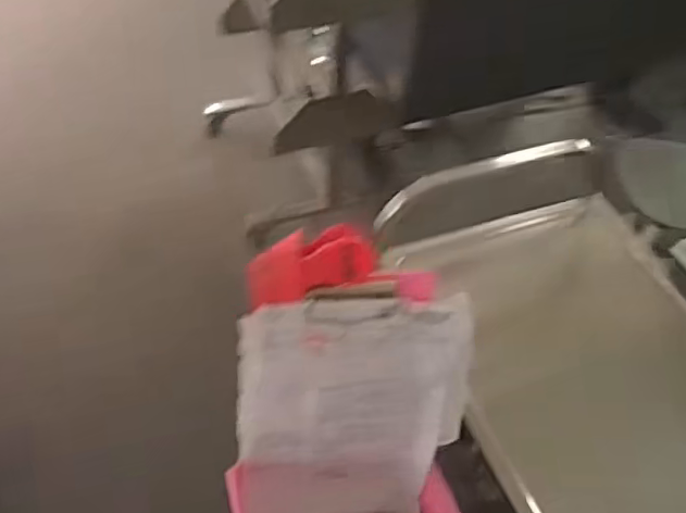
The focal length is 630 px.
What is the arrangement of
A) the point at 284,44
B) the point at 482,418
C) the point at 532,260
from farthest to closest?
the point at 284,44 > the point at 532,260 > the point at 482,418

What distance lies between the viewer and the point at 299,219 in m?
2.077

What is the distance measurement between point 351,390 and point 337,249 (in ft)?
0.397

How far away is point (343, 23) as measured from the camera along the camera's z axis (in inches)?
72.06

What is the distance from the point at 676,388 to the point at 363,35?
48.84 inches

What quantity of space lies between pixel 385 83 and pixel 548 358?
106.6cm

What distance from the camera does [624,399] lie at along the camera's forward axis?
1.256m

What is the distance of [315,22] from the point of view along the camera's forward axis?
5.802 feet

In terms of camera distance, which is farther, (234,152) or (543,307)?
(234,152)

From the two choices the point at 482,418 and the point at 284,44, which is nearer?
the point at 482,418

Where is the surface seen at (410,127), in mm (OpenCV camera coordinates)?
(249, -486, 2480)

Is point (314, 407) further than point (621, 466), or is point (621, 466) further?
point (621, 466)

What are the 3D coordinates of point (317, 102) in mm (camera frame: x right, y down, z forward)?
(-83, -469, 1980)

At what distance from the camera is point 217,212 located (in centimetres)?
273.2

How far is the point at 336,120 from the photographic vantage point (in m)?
2.091

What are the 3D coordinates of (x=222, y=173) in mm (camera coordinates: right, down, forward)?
(-504, -340, 2611)

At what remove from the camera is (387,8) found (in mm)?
1826

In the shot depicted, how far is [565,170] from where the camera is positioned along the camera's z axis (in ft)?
4.391

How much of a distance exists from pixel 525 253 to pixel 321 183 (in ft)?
3.149

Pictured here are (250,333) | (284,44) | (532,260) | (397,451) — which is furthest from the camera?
(284,44)

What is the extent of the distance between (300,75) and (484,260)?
1154 millimetres

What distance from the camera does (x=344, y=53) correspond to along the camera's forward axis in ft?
6.001

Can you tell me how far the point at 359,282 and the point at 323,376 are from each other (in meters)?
0.076
